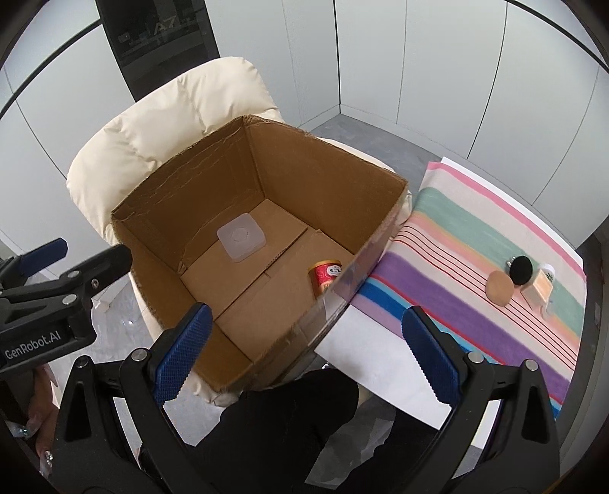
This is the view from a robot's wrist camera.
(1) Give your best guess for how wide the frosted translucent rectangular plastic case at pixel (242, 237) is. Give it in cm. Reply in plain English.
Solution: 8.0cm, roughly.
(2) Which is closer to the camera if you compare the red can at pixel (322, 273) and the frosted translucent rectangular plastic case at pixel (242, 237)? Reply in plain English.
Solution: The red can.
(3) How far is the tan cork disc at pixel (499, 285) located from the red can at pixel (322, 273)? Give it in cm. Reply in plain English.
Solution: Around 32.8cm.
